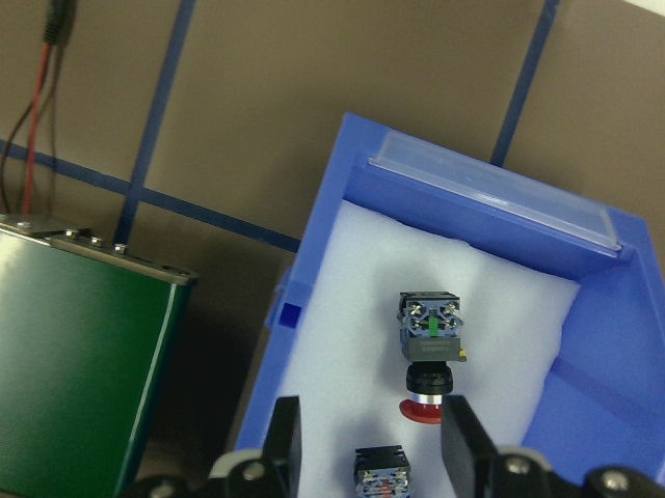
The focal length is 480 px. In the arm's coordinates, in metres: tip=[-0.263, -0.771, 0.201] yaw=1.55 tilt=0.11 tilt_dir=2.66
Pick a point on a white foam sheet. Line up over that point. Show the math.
White foam sheet: at (347, 365)
Going straight down, the gripper lands at: (341, 330)
Offset right in the picture ≈ 0.003 m
Offset up in the picture ≈ -0.024 m
Picture right, in the arm's axes = (cos(yaw), sin(yaw)) = (cos(1.55), sin(1.55)) = (0.021, 1.000)
Picture up, in the arm's axes = (-sin(yaw), cos(yaw)) = (-1.000, 0.021)
Move = offset right × picture right + offset up × picture up = 0.003 × (0.021, 1.000) + (-0.024) × (-1.000, 0.021) = (0.024, 0.002) m
New position = tip + move = (-0.263, -0.771) + (0.024, 0.002) = (-0.239, -0.769) m
Distance to move = √(0.024² + 0.002²) = 0.024 m
Lined up before moving (within 0.02 m)? 0.024 ≥ 0.02, so no
